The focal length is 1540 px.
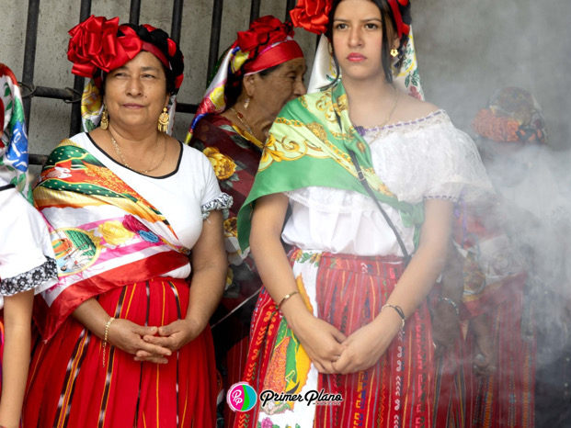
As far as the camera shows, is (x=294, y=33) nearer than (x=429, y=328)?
No

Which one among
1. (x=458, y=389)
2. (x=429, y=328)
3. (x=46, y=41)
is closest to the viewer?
(x=429, y=328)

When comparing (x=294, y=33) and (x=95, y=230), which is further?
(x=294, y=33)

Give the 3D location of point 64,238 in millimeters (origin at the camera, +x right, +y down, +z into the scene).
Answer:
(-781, 86, 5441)

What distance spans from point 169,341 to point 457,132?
123cm

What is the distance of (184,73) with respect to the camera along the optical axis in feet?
27.0

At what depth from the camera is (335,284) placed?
4977 mm

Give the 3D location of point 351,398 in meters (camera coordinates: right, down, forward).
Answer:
(0.21, 0.57, 4.79)

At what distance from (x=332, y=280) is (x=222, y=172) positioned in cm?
183

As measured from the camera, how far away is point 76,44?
598 cm

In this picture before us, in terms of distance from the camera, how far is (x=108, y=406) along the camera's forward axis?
5.27m

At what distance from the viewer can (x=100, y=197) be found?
18.1ft

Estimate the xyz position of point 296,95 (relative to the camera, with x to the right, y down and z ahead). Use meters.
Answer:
(0.05, -0.58, 7.44)

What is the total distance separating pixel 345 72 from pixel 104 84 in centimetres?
116

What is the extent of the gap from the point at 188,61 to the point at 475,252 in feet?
7.06

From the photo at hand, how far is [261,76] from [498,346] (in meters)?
1.69

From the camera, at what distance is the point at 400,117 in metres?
5.30

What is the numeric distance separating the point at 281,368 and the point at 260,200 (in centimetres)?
69

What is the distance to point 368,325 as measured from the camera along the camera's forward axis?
4750mm

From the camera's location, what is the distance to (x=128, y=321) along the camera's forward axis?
5.34 meters

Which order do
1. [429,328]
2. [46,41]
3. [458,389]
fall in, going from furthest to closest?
[46,41] → [458,389] → [429,328]

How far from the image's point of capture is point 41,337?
213 inches

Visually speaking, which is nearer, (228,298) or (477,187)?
(477,187)
